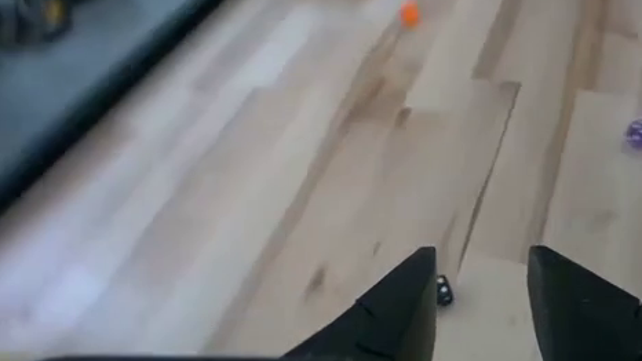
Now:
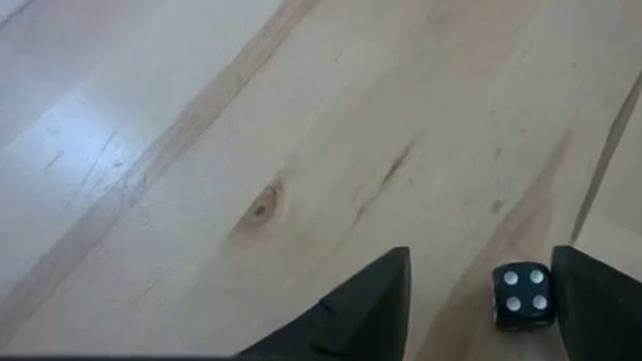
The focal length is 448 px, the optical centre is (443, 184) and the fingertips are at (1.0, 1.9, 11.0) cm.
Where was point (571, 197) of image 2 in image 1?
[457, 246]
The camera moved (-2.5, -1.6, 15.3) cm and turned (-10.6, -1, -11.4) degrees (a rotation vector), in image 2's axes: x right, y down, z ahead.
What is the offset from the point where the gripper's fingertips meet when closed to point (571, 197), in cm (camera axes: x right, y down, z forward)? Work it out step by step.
Same point in image 1: (457, 246)
Lens distortion: small
With the camera's turn undone = (457, 246) rotated by (10.6, 1, 11.4) degrees = (460, 166)
Parallax in x = 460 - 571 = -111 px
Pixels from centre = 460 - 443 = 17 px
Depth = (focal length · move right - pixels from centre · move ahead) / parallax = (448 · (-2.5) - 17 · 15.3) / (-111) = (-1120 - 260.1) / (-111) = -1380.1 / (-111) = 12.4 cm
Right of the camera = (x - centre x) · depth / focal length = (571 - 443) · 12.4 / 448 = 3.5 cm
Down from the camera = (y - centre y) · depth / focal length = (197 - 184) · 12.4 / 448 = 0.4 cm
From the fingertips = (right, down, depth) - fingertips = (3.5, 0.4, 12.4) - (1.0, 1.9, 11.0) = (2.5, -1.5, 1.4) cm
Is that point where the fingertips would close? no
